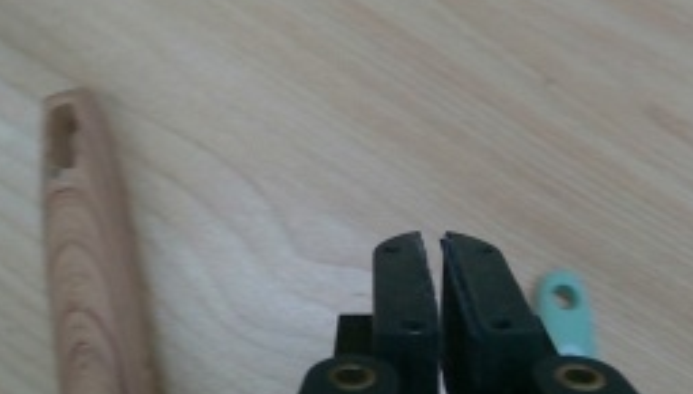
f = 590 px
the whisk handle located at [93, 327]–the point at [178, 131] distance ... 6.5 centimeters
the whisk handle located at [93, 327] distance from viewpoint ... 15.3 centimeters
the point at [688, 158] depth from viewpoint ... 19.1 centimeters
